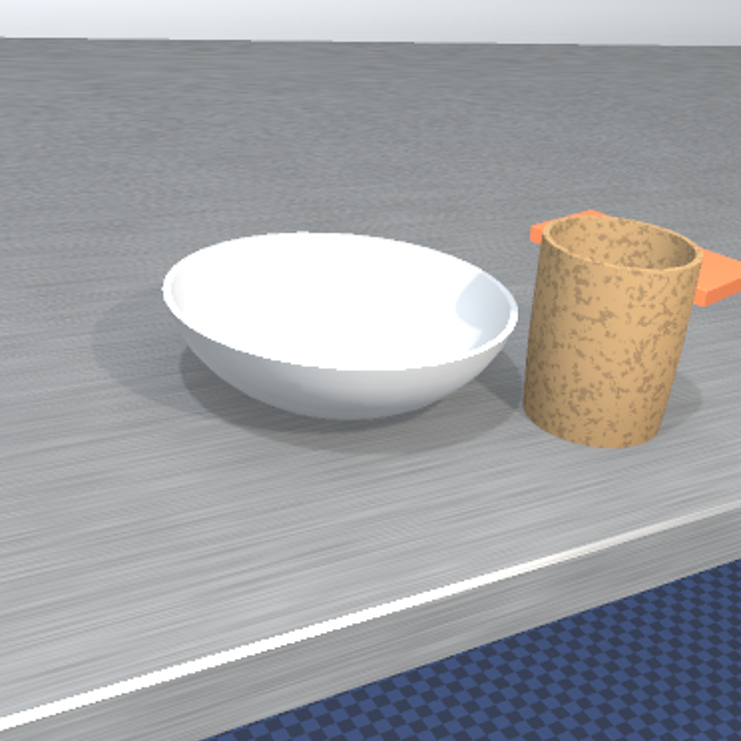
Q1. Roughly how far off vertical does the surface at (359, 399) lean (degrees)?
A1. 34

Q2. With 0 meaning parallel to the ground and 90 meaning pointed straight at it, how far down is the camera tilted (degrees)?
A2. 26

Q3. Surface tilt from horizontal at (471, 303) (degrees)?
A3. 61

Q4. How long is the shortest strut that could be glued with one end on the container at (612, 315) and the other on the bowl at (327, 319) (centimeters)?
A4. 0.6

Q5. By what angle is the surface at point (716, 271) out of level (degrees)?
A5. 0

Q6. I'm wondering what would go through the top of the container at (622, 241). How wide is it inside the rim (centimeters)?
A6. 5.9

